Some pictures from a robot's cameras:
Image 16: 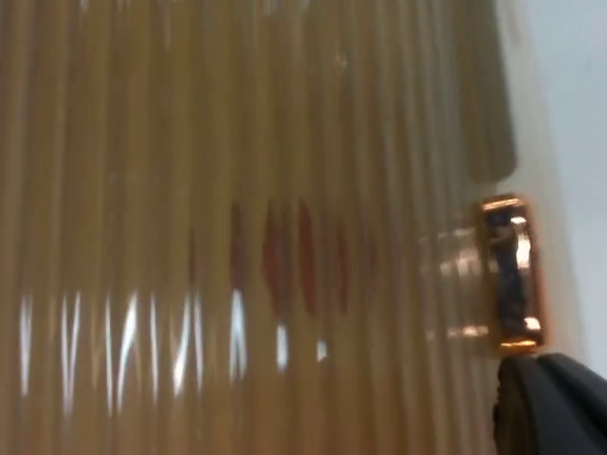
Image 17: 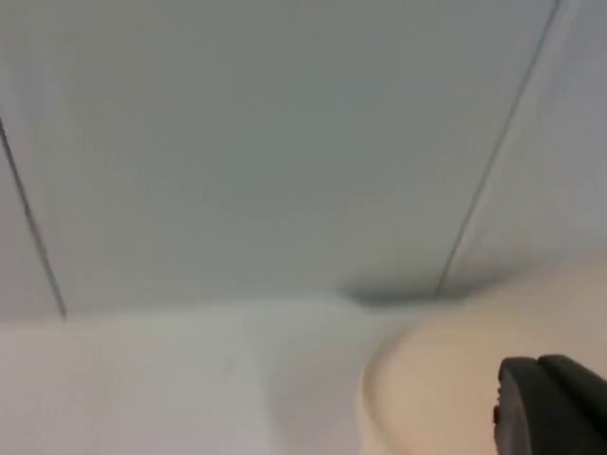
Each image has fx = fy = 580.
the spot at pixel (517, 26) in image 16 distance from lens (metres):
0.32
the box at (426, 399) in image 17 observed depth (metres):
0.34
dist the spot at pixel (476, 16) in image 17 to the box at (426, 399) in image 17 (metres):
0.27
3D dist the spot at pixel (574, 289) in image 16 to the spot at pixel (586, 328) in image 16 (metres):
0.02
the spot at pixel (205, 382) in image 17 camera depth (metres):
0.53
